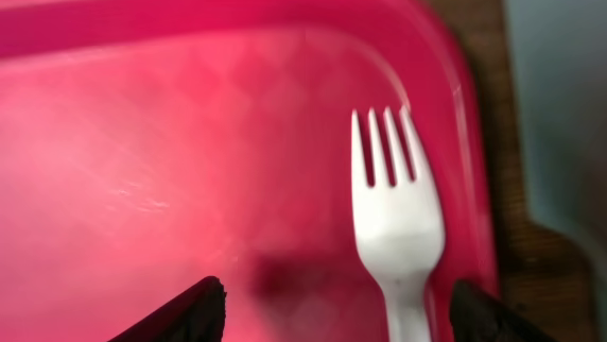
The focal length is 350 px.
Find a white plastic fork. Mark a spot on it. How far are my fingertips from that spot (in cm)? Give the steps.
Where the fingertips would meet: pixel (335, 294), depth ≈ 9.5 cm
White plastic fork: pixel (395, 233), depth ≈ 10.1 cm
Ahead = object depth - fingertip depth = 10.1 - 9.5 = 0.6 cm
Right of the fingertips ≈ 1.7 cm
Down from the fingertips ≈ -1.6 cm
Total distance = sqrt(ahead^2 + right^2 + down^2) = sqrt(0.6^2 + 1.7^2 + (-1.6)^2) = 2.4 cm
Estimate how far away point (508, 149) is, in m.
0.111
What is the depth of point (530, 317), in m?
0.113
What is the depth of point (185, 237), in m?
0.109
